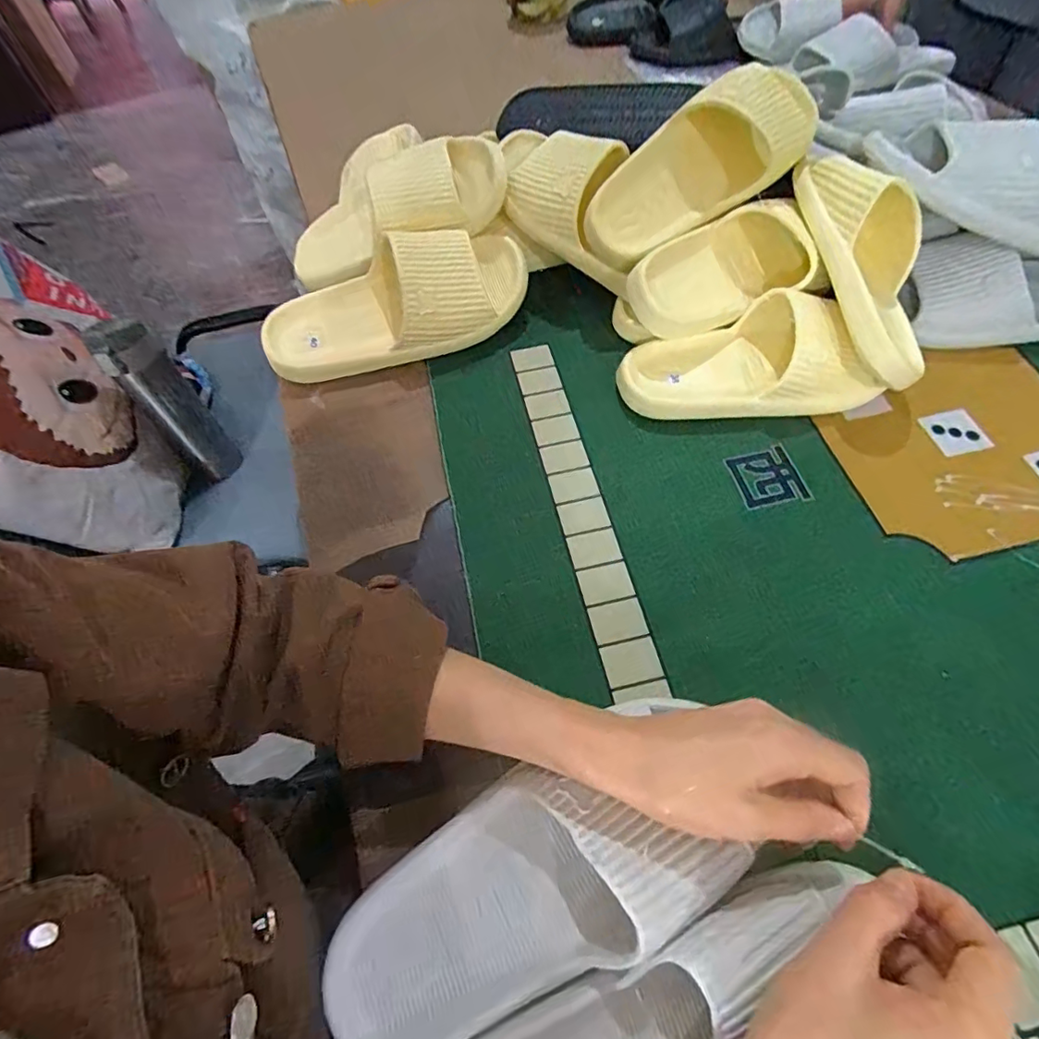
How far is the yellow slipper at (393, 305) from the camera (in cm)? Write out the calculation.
Edges: (260, 329), (528, 270)
True span parallel to the image plane ≈ 26.5 cm
Span in pixels = √((528 − 260)² + (329 − 270)²) = 274 px
Focal length ≈ 540 px
Distance from the camera = focal length × true span ÷ span in pixels = 540 × 26.5 ÷ 274 = 52.2 cm
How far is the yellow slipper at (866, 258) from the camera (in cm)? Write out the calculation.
Edges: (825, 155), (915, 384)
True span parallel to the image plane ≈ 21.0 cm
Span in pixels = √((915 − 825)² + (384 − 155)²) = 246 px
Distance from the camera = focal length × true span ÷ span in pixels = 540 × 21.0 ÷ 246 = 46.1 cm
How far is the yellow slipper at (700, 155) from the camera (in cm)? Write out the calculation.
Edges: (590, 249), (805, 85)
True span parallel to the image plane ≈ 25.5 cm
Span in pixels = √((805 − 590)² + (249 − 85)²) = 270 px
Distance from the camera = focal length × true span ÷ span in pixels = 540 × 25.5 ÷ 270 = 51.0 cm
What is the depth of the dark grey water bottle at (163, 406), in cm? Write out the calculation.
Edges: (99, 322), (234, 472)
True span parallel to the image plane ≈ 26.1 cm
Span in pixels = √((234 − 99)² + (472 − 322)²) = 202 px
Distance from the camera = focal length × true span ÷ span in pixels = 540 × 26.1 ÷ 202 = 69.8 cm
